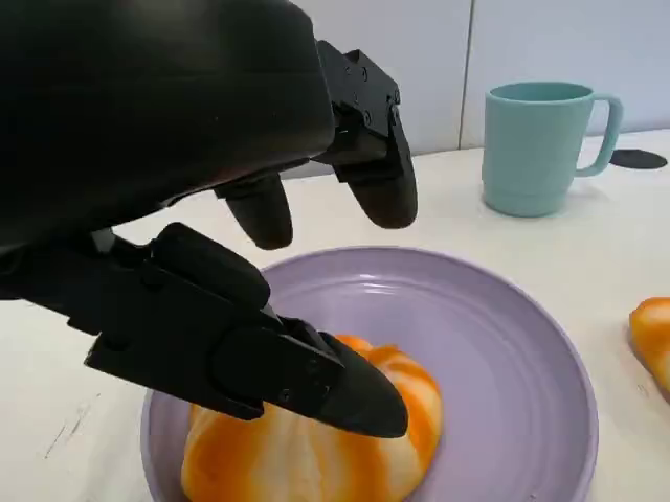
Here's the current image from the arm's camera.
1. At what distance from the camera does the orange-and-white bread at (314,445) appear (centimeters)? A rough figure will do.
15
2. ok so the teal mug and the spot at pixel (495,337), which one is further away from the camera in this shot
teal mug
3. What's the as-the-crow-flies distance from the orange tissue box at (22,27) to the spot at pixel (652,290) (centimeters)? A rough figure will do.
orange tissue box not visible
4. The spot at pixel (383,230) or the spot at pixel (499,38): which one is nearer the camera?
spot at pixel (383,230)
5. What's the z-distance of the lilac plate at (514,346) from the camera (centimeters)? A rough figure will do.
22
